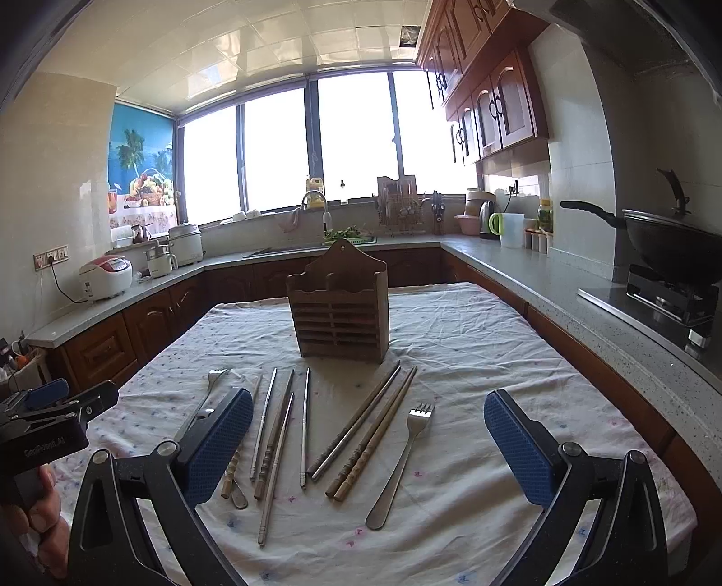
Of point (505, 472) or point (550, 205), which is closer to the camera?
point (505, 472)

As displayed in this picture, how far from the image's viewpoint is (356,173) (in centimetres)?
200.1

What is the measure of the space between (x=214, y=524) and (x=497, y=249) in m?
1.224

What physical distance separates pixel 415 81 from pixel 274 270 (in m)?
1.930

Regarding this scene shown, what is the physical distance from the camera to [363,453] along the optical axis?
250 millimetres

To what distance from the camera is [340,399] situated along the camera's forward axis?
0.345 meters

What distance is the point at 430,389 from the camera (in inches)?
13.75

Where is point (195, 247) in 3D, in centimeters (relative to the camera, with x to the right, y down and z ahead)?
(-126.9, -45.7, 173.9)

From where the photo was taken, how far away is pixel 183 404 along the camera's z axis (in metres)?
0.331

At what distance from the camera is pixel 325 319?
0.427 meters

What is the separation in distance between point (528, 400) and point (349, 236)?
4.805ft

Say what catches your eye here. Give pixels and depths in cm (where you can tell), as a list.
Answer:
- brown wooden utensil holder (340, 311): 41.4 cm
- black wok (677, 239)

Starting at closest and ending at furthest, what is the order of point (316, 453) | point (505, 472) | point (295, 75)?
point (505, 472)
point (316, 453)
point (295, 75)

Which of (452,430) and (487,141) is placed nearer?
(452,430)

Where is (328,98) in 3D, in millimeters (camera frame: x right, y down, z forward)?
(-319, -1744, 1803)

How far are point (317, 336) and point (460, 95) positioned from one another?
5.316 feet

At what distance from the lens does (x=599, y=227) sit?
569mm

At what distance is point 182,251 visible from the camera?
65.13 inches
